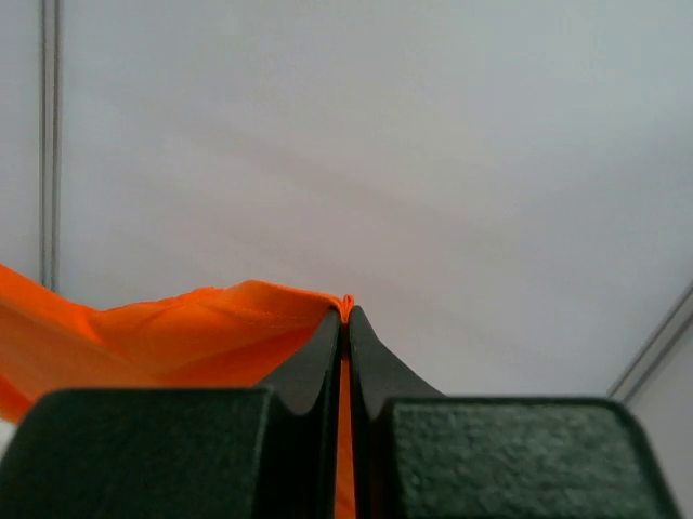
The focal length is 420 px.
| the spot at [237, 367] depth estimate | 7.2 in |
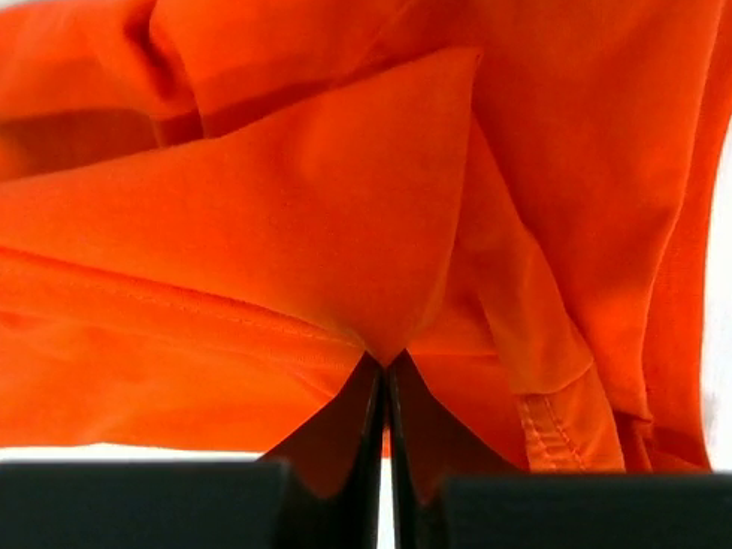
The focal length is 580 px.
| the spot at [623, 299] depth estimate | 5.7 in |
